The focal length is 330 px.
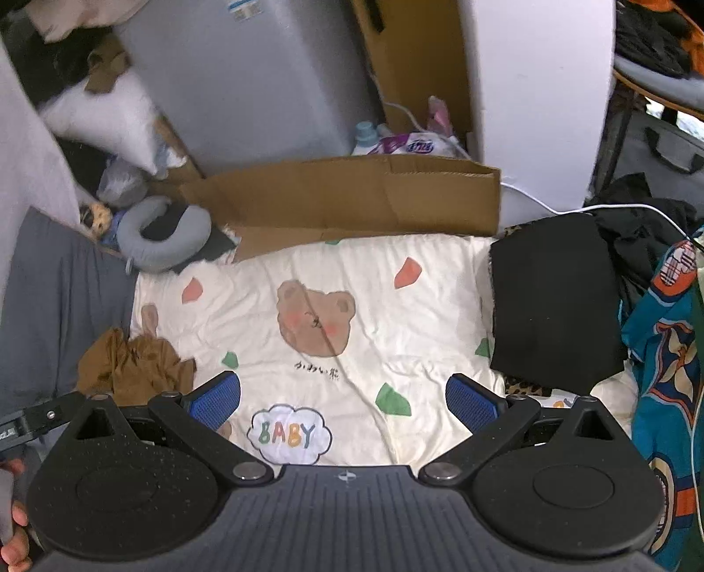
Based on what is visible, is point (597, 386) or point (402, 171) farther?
point (402, 171)

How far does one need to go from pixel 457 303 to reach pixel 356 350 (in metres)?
0.226

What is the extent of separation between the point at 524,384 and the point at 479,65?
0.542 m

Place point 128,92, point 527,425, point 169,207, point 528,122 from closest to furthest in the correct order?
point 527,425
point 528,122
point 128,92
point 169,207

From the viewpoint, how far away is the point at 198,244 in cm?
85.4

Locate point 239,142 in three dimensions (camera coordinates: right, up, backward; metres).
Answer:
(-0.286, 0.401, -0.743)

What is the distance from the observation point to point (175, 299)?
2.670 ft

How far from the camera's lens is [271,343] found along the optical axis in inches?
28.21

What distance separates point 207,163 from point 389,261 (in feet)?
1.946

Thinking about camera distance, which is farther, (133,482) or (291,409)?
(291,409)

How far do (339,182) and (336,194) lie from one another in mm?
43

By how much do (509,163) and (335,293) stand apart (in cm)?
46.5

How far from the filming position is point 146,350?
756 mm

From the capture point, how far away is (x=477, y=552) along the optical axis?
0.036 metres

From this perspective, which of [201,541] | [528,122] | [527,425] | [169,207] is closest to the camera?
[201,541]

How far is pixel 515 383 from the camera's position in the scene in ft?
1.696

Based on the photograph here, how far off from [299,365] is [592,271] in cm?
63.0

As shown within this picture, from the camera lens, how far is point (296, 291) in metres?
0.769

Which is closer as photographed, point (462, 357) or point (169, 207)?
point (462, 357)

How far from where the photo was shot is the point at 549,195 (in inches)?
22.66

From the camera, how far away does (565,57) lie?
32.2cm

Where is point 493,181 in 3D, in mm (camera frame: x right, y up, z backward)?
(266, 219, -545)

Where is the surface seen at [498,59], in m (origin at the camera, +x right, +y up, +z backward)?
(0.229, 0.372, -0.372)
